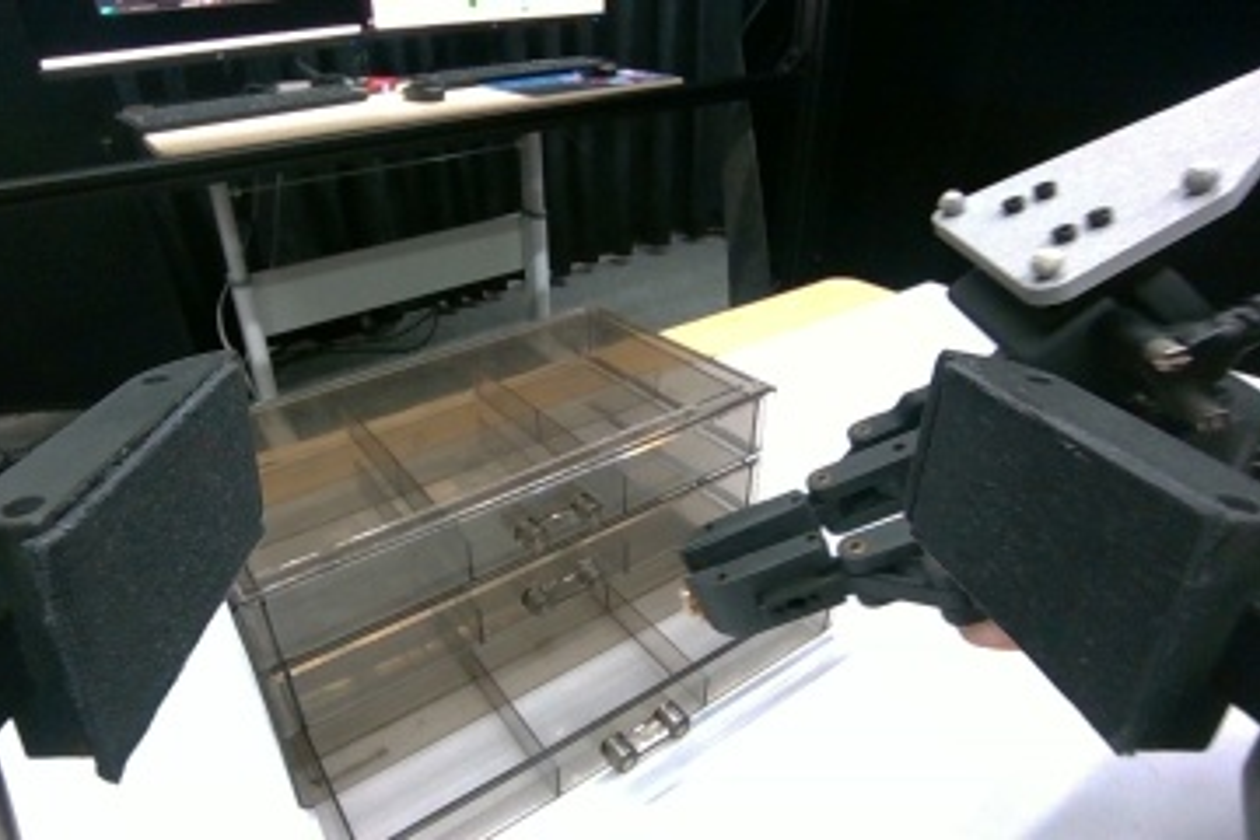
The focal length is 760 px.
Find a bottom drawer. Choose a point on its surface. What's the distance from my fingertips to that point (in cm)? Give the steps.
Where the fingertips would meet: pixel (601, 463), depth: about 11.2 cm
Bottom drawer: pixel (512, 691), depth: about 32.4 cm
Forward = object depth - fingertip depth = 32.4 - 11.2 = 21.2 cm
Right of the fingertips: about -1.7 cm
Down from the fingertips: about 11.0 cm
Distance = sqrt(forward^2 + right^2 + down^2) = sqrt(21.2^2 + (-1.7)^2 + 11.0^2) = 23.9 cm
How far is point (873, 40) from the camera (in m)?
1.328
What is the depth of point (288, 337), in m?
2.265
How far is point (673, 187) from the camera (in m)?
2.908
